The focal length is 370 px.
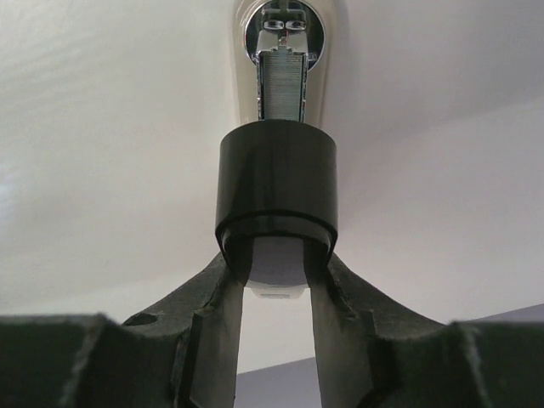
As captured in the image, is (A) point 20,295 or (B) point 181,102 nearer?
(B) point 181,102

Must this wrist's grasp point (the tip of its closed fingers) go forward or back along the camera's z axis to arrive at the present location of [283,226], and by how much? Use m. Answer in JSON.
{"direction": "back", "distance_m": 0.064}

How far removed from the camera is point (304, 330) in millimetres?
313

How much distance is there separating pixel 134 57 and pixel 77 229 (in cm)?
10.4

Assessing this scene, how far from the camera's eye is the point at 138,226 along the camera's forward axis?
200mm

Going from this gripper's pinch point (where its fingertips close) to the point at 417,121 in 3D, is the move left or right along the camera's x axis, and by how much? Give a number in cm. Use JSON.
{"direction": "right", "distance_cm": 6.7}

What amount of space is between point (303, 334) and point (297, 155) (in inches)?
10.31

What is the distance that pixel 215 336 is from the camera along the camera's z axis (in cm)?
6.8

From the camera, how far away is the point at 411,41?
0.145 m

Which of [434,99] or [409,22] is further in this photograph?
[434,99]

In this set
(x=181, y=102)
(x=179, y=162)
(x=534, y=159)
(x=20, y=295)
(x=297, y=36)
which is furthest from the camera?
(x=20, y=295)

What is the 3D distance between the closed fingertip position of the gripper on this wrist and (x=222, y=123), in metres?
0.059

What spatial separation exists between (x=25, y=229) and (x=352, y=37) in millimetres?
185

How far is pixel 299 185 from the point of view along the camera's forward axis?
87 mm

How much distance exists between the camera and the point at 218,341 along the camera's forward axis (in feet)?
0.231

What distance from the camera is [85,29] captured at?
129 mm

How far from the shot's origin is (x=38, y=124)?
0.152 meters

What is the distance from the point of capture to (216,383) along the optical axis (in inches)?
2.72

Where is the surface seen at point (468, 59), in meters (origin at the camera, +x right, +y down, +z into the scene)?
(0.084, -0.062, 0.153)

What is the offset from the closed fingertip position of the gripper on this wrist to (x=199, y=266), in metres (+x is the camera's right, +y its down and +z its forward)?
(-0.048, 0.022, 0.082)

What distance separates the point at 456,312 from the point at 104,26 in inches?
13.32

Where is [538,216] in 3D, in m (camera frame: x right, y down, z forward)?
(0.179, 0.008, 0.238)

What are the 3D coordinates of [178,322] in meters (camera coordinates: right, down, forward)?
(-0.018, 0.023, 0.070)

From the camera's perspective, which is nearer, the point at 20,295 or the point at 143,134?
the point at 143,134

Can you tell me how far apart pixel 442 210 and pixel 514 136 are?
0.188 ft

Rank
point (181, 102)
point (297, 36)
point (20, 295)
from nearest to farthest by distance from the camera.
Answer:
1. point (297, 36)
2. point (181, 102)
3. point (20, 295)

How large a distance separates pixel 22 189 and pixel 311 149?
5.99 inches
